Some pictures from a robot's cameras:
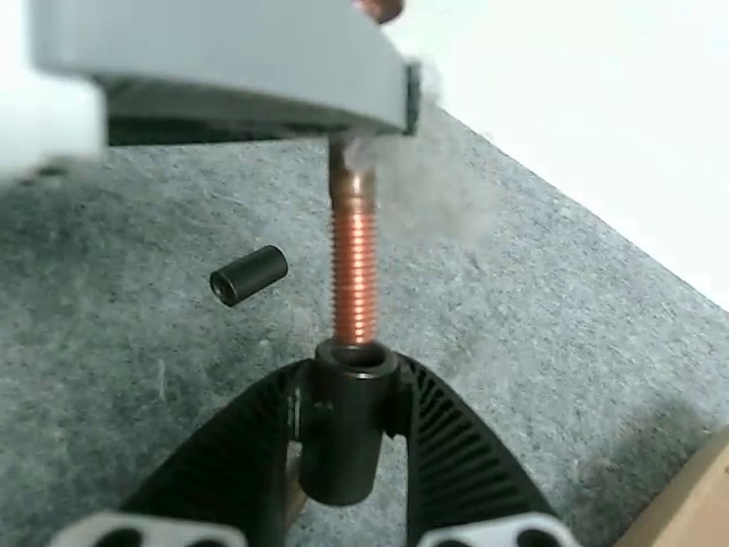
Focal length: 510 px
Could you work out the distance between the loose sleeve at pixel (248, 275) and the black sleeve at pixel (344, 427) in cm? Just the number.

13.7

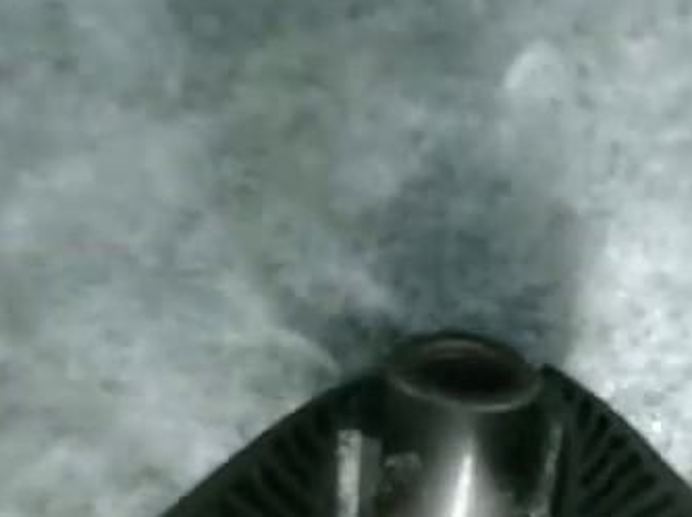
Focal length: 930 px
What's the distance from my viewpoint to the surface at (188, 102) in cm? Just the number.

12.0

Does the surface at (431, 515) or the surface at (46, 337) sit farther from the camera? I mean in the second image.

surface at (46, 337)

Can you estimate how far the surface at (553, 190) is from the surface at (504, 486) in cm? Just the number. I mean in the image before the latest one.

39.5

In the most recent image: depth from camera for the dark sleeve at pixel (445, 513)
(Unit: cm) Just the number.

11.1

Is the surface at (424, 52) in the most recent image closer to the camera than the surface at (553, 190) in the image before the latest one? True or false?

True.

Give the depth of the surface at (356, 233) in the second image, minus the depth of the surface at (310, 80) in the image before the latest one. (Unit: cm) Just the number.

6.1

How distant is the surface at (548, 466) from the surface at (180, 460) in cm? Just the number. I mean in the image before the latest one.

20.3

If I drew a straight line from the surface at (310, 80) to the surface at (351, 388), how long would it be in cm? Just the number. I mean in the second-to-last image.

6.8

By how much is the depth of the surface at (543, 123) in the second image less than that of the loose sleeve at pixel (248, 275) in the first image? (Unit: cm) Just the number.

12.2

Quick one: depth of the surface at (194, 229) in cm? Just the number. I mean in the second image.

12.7

